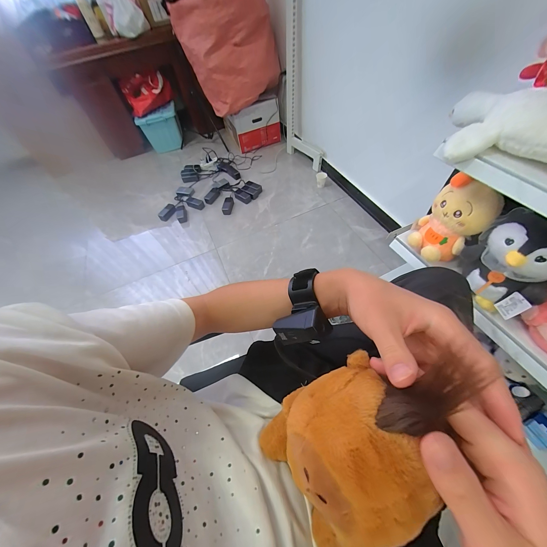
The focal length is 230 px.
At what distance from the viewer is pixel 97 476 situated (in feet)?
0.594

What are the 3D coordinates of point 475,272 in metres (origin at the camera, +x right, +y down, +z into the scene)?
(0.529, -0.003, 0.604)

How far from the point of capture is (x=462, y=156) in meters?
0.478

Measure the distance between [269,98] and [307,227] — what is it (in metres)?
1.187

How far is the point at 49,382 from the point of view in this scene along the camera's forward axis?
19.4 cm

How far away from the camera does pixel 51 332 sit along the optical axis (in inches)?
8.31

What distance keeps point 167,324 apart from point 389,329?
0.844 feet

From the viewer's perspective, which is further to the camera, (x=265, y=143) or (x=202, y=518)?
(x=265, y=143)

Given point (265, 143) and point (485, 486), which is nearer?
point (485, 486)

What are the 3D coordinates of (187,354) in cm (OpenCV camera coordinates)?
(-41.7, 39.2, 112.2)

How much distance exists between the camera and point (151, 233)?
1.749 m

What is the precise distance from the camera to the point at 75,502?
163 mm

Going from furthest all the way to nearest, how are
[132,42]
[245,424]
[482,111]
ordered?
[132,42] > [482,111] > [245,424]

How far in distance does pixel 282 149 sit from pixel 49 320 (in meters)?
2.228

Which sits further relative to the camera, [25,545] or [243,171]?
[243,171]

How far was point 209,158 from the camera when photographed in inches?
79.06

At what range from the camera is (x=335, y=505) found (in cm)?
14.9

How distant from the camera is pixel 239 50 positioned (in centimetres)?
152.8

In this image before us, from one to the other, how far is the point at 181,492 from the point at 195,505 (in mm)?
19

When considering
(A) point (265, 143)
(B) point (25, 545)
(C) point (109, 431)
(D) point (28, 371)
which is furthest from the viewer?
(A) point (265, 143)

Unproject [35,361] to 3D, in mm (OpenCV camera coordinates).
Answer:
(-198, 73, 193)

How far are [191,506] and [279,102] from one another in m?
2.571

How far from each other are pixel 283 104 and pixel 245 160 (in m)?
0.640
